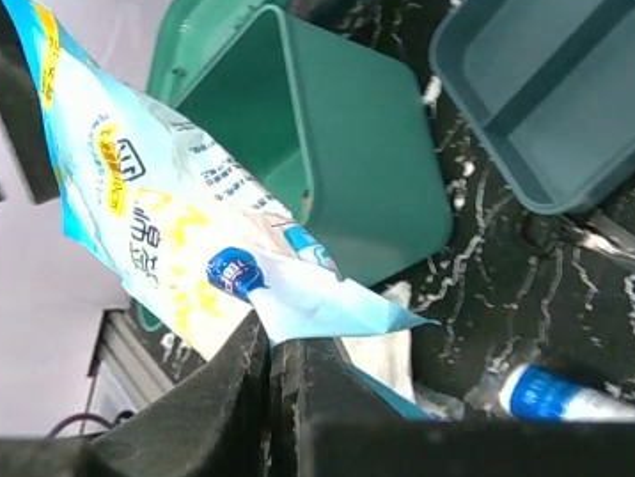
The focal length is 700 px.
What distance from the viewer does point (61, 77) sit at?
17.3cm

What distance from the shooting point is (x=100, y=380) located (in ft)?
2.91

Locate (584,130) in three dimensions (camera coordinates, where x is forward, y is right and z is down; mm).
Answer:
(383, 147, -59)

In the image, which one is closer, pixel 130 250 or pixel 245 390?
pixel 245 390

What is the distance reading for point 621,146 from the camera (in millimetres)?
365

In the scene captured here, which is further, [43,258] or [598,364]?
[43,258]

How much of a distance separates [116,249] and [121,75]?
66.9cm

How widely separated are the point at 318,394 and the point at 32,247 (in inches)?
30.68

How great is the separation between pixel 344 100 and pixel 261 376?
1.080ft

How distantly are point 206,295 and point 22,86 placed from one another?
172 mm

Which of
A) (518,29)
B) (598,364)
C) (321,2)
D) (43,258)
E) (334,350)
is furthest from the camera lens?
(43,258)

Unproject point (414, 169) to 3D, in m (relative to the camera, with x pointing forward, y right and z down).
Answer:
(0.445, 0.061, -0.044)

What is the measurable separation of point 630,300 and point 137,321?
0.60 meters

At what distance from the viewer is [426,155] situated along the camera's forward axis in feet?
1.51

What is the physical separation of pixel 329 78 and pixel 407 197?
0.09m

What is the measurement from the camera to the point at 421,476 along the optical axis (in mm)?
32

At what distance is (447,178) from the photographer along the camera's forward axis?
46.5 centimetres

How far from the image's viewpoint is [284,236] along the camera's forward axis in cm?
14.5

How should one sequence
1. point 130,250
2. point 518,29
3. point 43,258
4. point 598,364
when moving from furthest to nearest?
point 43,258
point 518,29
point 598,364
point 130,250

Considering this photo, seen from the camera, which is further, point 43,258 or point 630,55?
point 43,258

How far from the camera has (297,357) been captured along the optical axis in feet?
0.35

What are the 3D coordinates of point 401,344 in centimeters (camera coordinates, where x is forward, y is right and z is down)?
(46.0, 5.5, 7.0)

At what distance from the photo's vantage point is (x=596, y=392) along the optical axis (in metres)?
0.35
